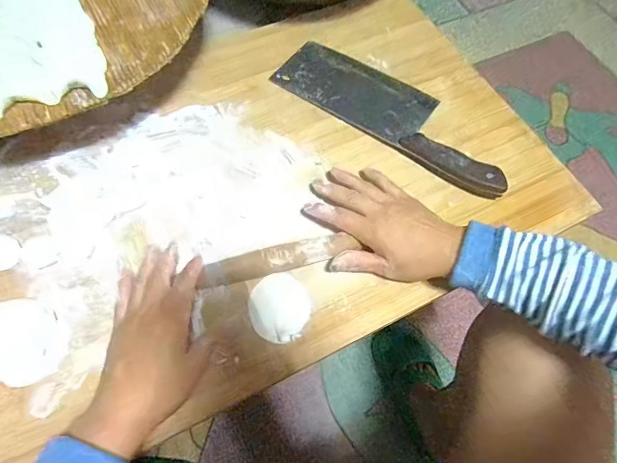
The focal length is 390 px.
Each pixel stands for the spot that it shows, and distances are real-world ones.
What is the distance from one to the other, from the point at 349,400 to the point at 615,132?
42.88 inches

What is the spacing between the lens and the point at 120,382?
29.6 cm

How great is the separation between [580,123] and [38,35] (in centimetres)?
136.3

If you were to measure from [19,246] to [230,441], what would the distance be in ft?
1.848

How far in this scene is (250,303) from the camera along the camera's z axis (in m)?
0.392

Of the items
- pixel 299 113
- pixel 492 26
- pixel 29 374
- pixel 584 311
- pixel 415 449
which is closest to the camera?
pixel 584 311

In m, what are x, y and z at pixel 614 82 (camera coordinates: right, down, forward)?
(0.957, -0.465, 1.231)

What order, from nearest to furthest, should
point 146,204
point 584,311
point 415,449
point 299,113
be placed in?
point 584,311
point 146,204
point 299,113
point 415,449

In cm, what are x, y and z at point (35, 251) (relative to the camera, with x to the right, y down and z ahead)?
(-28.5, 2.1, 41.1)

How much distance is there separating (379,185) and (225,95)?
0.239 meters

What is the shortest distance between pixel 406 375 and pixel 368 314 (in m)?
0.486

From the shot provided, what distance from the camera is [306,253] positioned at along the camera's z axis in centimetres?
39.6

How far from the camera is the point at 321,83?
1.717 ft

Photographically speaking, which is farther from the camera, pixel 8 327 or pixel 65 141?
pixel 65 141

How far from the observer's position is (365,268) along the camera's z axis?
0.399 m

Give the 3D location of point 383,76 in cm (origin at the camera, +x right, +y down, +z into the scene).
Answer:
(10.1, -20.9, 53.0)

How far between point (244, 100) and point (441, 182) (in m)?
0.269

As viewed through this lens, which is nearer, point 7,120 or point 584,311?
point 584,311

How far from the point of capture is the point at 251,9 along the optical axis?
1.914 ft

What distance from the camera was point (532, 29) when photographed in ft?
4.451

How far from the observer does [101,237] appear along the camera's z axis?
1.380 feet

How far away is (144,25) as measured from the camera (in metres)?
0.440

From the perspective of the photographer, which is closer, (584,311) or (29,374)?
(584,311)
